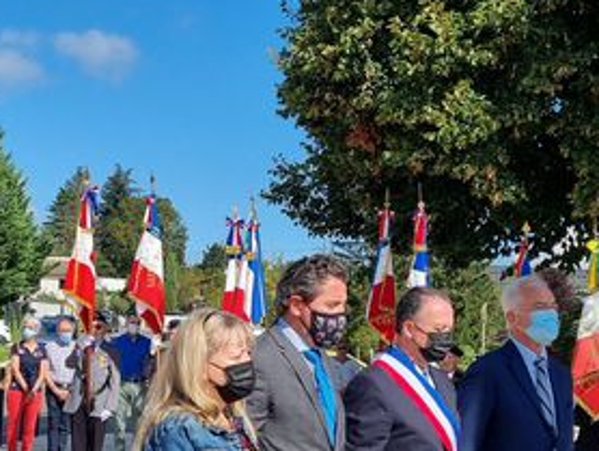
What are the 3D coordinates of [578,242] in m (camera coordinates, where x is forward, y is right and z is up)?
(15.39, 3.93, -0.25)

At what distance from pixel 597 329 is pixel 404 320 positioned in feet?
24.4

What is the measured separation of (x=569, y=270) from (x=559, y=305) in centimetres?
1073

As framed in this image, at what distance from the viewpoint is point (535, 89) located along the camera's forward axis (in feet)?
41.4

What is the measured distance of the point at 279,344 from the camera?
4.16 m

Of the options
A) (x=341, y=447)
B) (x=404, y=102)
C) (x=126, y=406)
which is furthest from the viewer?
(x=126, y=406)

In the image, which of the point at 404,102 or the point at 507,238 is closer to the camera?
the point at 404,102

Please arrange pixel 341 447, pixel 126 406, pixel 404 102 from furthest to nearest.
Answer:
pixel 126 406 → pixel 404 102 → pixel 341 447

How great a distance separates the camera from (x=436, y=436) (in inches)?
177

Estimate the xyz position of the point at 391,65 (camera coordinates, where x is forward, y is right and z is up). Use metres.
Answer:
(13.30, 1.10, 1.90)

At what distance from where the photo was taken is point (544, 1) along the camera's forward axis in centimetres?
1322

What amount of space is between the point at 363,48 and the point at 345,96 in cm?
78

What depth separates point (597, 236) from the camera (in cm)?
1297

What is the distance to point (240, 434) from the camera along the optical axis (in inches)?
138

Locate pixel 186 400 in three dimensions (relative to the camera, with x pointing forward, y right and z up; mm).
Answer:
(3369, -355, -547)

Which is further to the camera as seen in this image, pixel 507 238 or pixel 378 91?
pixel 507 238

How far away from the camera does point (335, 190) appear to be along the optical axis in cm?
1731

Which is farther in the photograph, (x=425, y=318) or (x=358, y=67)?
(x=358, y=67)

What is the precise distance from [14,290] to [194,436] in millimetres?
63524

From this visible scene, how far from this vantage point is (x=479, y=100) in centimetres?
1283

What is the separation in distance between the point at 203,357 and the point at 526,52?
10296 mm

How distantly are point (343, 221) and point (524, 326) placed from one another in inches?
496

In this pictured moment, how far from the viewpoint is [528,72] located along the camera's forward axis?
12.8 meters
